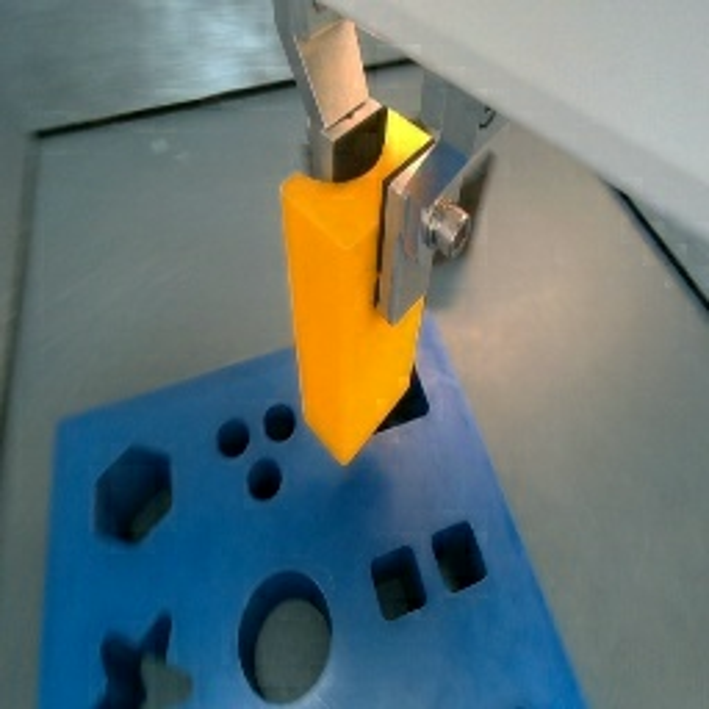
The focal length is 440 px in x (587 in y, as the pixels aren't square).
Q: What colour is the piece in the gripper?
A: It's a bright yellow-orange.
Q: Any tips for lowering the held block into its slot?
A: Line its edges up with the matching hole before lowering it, and go slowly so it doesn't jam.
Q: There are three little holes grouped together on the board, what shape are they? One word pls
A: Round
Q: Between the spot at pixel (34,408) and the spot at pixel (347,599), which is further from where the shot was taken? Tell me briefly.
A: That's the spot at pixel (34,408).
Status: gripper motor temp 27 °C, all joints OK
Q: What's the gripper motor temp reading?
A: 27 °C
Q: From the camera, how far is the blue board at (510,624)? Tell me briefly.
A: The depth is 0.20 meters.
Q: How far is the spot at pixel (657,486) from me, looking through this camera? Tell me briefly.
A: That's 0.29 meters.
